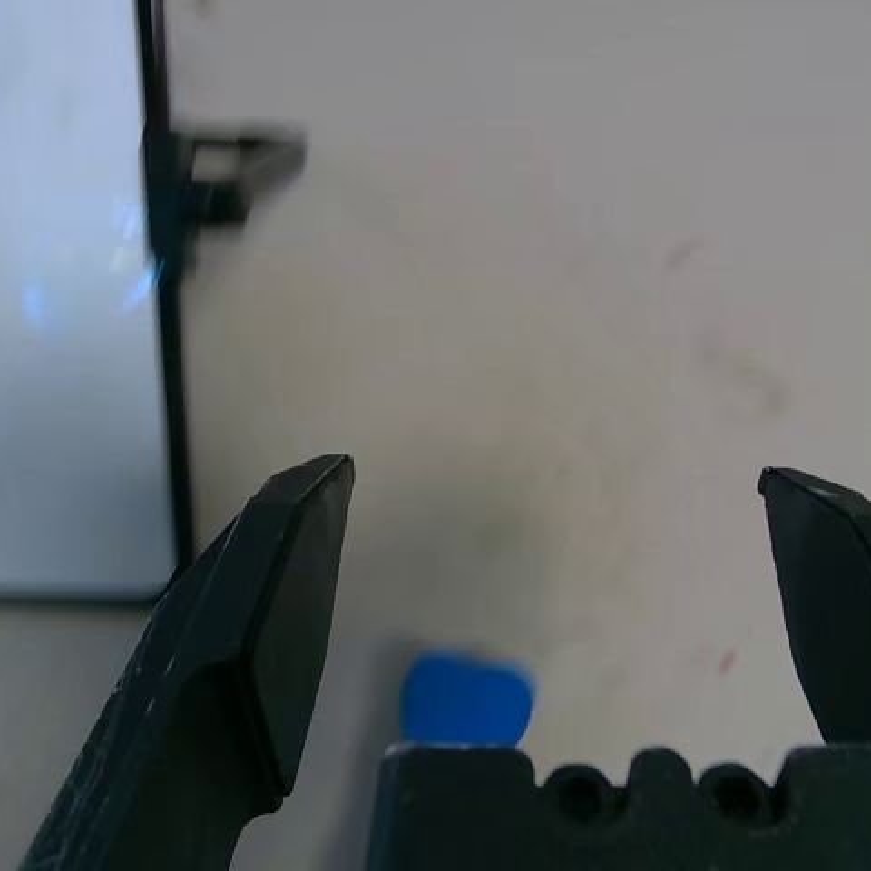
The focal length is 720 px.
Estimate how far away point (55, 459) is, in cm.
18.5
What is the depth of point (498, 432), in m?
0.210
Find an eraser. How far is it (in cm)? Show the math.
Location: (465, 701)
Edges: (400, 696), (534, 700)
Span in pixels = √((534 − 400)² + (700 − 696)²) = 134 px
Real span ≈ 3.5 cm
Distance = focal length × real span ÷ span in pixels = 720 × 3.5 ÷ 134 = 18.8 cm
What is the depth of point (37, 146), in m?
0.165
